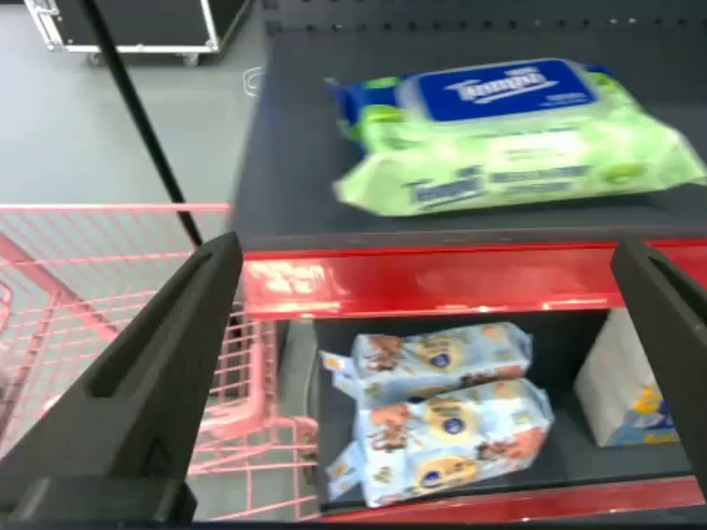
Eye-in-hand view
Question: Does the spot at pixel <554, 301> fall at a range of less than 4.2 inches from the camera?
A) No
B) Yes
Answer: A) No

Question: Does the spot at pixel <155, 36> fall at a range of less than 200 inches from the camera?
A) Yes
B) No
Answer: A) Yes

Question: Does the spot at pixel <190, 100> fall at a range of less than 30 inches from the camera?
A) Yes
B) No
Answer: B) No

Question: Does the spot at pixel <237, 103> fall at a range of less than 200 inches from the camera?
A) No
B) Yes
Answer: B) Yes

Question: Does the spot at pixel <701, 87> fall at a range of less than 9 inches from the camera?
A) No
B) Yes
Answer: A) No

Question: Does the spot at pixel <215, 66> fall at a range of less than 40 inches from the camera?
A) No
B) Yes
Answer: A) No

